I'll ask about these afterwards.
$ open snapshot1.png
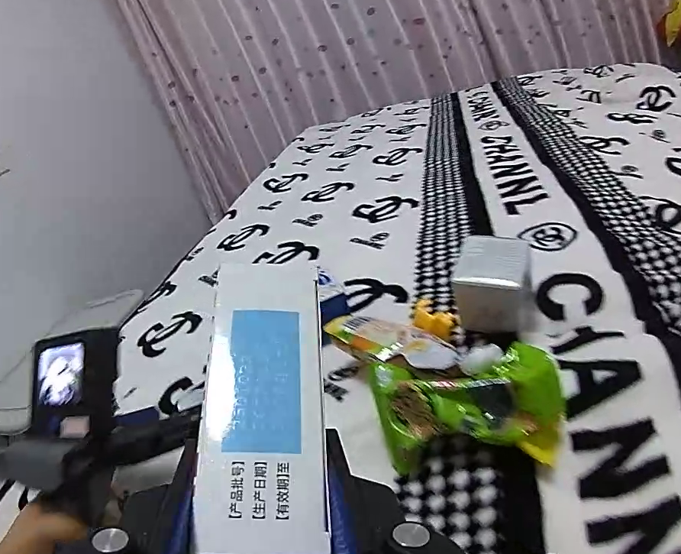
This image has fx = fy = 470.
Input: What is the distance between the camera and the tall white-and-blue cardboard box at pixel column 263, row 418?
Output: 10.5 centimeters
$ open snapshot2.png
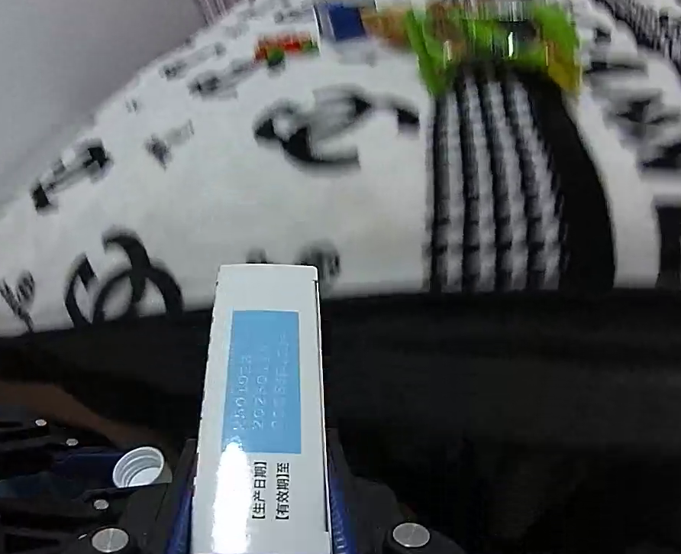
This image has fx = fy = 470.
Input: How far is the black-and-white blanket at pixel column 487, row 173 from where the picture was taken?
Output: 25.4 centimeters
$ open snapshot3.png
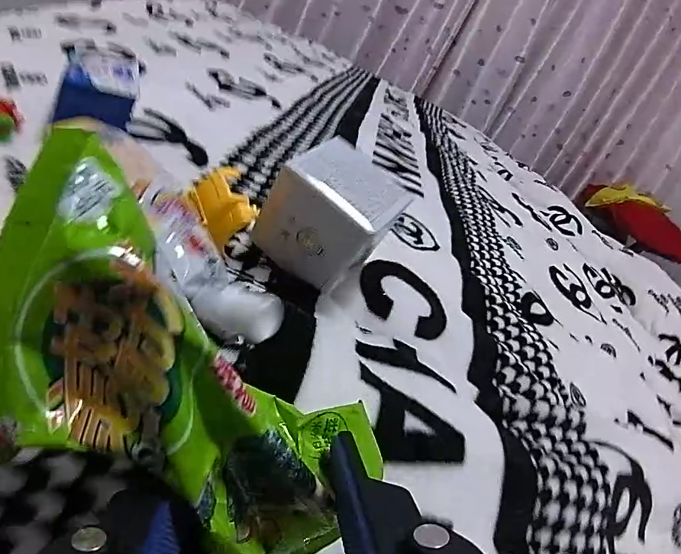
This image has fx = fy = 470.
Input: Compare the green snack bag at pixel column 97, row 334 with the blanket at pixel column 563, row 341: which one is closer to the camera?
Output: the green snack bag
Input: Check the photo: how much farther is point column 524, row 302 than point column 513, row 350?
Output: 10.3 centimeters
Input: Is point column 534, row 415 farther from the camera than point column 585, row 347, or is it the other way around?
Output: point column 585, row 347
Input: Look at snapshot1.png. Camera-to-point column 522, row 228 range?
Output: 55.0 centimeters
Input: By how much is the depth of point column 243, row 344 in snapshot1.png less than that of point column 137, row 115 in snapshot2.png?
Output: 33.6 centimeters
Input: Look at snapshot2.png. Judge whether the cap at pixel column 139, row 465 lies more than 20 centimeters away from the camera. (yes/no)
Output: yes
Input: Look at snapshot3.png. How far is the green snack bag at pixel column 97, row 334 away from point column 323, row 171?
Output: 19.5 centimeters
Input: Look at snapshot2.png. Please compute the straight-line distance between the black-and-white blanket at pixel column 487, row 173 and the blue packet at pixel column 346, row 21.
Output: 29.9 centimeters
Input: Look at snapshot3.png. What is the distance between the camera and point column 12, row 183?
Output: 20.6 centimeters
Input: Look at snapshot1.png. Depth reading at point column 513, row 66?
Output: 199.3 centimeters
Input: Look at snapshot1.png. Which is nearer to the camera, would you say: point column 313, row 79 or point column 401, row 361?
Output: point column 401, row 361
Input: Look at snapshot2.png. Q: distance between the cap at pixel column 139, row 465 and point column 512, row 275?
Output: 23.3 centimeters
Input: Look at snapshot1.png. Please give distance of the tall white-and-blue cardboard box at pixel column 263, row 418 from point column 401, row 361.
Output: 22.0 centimeters
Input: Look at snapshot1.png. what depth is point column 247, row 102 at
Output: 237.3 centimeters
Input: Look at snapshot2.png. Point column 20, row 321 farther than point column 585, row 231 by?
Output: 12.2 centimeters
